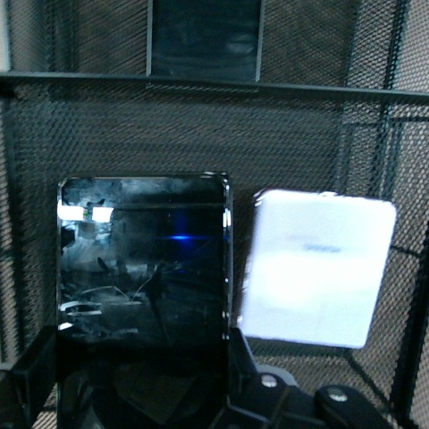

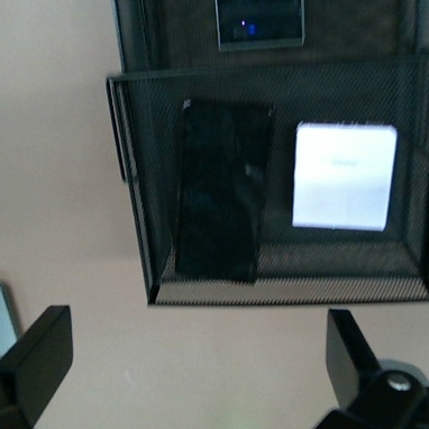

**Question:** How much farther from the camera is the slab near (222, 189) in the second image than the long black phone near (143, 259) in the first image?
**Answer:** 0.211 metres

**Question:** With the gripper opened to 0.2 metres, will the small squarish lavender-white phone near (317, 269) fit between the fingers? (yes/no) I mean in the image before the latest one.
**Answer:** yes

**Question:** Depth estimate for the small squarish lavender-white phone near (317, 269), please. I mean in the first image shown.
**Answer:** 0.184 metres

